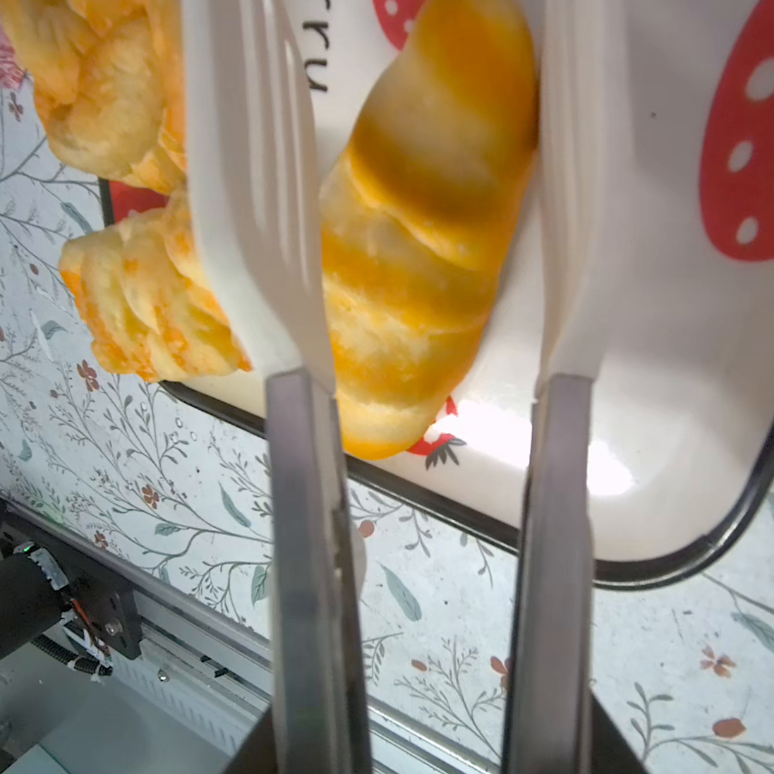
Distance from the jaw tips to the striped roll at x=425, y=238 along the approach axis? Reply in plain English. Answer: About 5.7 cm, forward only.
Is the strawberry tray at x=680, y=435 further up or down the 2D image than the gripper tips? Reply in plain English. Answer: The strawberry tray at x=680, y=435 is further up in the 2D image.
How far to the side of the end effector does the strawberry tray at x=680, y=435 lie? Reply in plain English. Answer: It comes to 7.3 cm right.
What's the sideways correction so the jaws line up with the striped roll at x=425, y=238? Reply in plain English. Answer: Roughly 0.1 cm left for the striped roll at x=425, y=238.
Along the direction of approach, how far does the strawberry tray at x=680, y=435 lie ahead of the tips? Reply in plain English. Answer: Looks like 5.8 cm.
